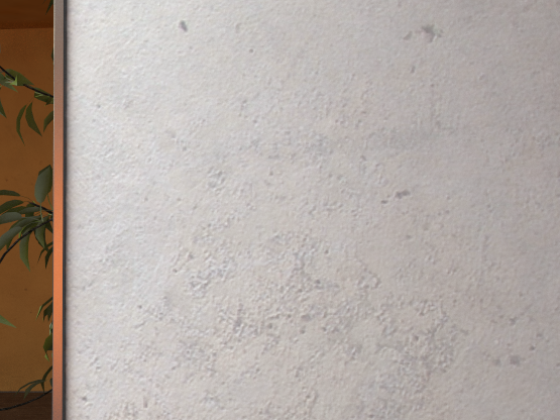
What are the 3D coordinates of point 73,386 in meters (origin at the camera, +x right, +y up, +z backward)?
(-0.36, -0.30, -1.58)

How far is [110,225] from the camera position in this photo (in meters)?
1.58

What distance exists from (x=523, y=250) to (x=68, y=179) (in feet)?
2.62

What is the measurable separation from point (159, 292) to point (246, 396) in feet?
0.76

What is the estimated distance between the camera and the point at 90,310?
158 cm

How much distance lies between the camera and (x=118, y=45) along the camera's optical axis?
1.58m

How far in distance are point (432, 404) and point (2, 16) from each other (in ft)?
20.6

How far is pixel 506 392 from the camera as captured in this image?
1.52 m

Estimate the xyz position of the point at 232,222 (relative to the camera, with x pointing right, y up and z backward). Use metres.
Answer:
(-0.08, -0.02, -1.56)

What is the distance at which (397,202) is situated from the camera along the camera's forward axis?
5.04 ft

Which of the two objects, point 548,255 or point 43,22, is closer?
point 548,255

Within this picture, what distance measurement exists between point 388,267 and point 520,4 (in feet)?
1.66

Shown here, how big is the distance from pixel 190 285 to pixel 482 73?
2.05 feet

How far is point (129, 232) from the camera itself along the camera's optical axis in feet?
5.17

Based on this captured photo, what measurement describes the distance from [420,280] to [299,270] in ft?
0.68

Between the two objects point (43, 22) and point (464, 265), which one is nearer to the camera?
point (464, 265)

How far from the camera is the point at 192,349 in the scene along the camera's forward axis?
156cm

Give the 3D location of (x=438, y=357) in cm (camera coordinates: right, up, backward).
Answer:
(27, -25, -153)

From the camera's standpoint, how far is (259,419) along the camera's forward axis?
1.55 m

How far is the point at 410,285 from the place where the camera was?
153 centimetres

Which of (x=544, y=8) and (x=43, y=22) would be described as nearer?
(x=544, y=8)
